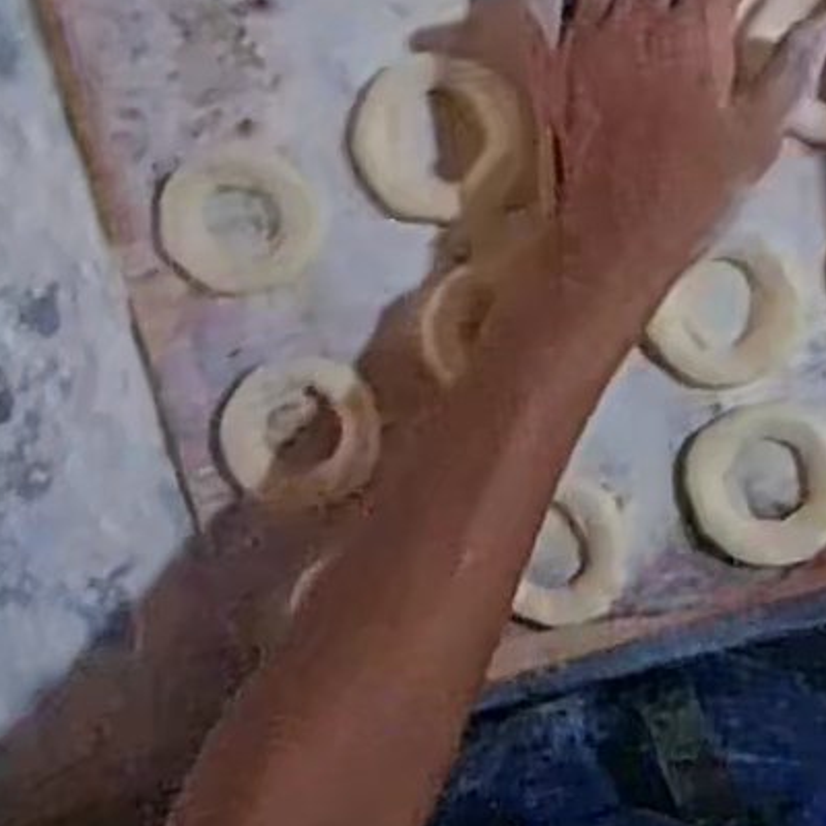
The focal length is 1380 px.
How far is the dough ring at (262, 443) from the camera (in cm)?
54.8
